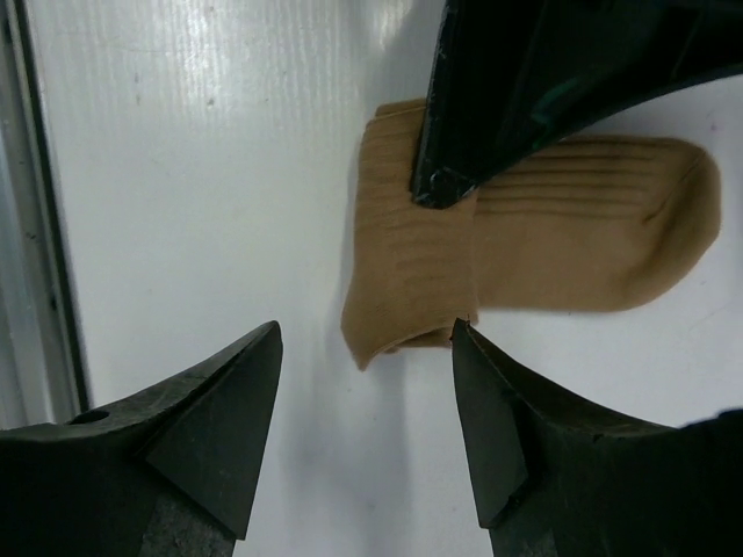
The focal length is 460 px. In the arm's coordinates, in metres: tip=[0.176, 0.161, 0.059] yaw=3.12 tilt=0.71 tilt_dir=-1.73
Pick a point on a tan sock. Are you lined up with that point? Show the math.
Tan sock: pixel (597, 223)
Spot straight below the gripper: (361, 320)
Gap right in the picture ≈ 0.105 m
Gap up in the picture ≈ 0.032 m
Picture right, in the arm's axes = (cos(yaw), sin(yaw)) = (cos(3.12), sin(3.12)) = (-1.000, 0.022)
Picture up, in the arm's axes = (-sin(yaw), cos(yaw)) = (-0.022, -1.000)
Move = gap right * picture right + gap up * picture up = 0.105 * (-1.000, 0.022) + 0.032 * (-0.022, -1.000) = (-0.106, -0.030) m
Target = tip + move = (0.176, 0.161) + (-0.106, -0.030) = (0.070, 0.131) m
Distance to move = sqrt((-0.106)^2 + (-0.030)^2) = 0.110 m
Lined up (within 0.02 m)? 0.110 >= 0.02, so no
